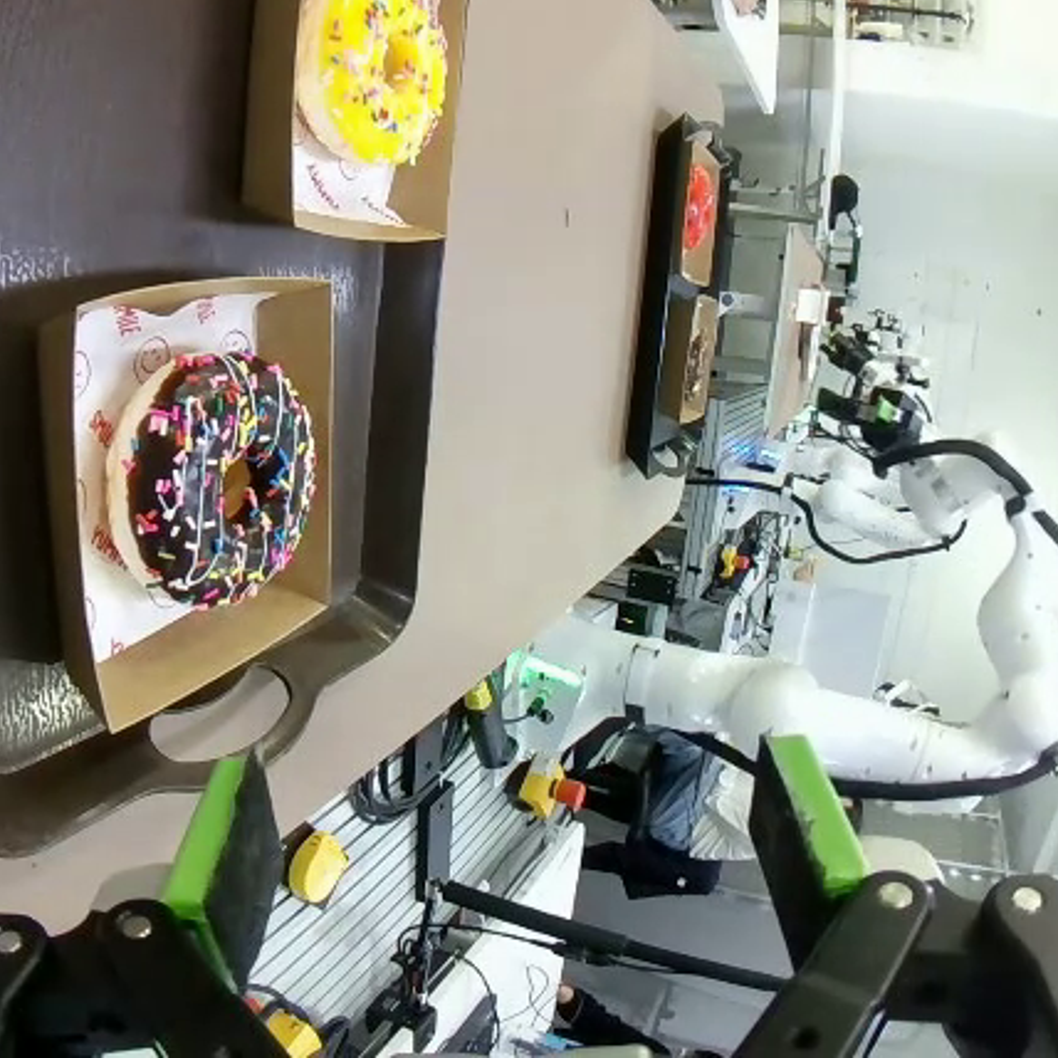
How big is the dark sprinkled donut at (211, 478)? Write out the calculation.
True size: about 8.9 cm
Opposite edges: (212, 354), (228, 603)
Size in pixels = sqrt((228 - 212)^2 + (603 - 354)^2) = 250 px
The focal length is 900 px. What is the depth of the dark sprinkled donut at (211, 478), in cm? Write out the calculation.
Depth = focal length * true size / size in pixels = 900 * 8.9 / 250 = 32.0 cm
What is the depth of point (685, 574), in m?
2.64
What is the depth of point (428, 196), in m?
0.43
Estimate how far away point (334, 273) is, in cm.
40.8
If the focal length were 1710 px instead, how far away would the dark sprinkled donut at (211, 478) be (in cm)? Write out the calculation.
Depth = focal length * true size / size in pixels = 1710 * 8.9 / 250 = 60.9 cm
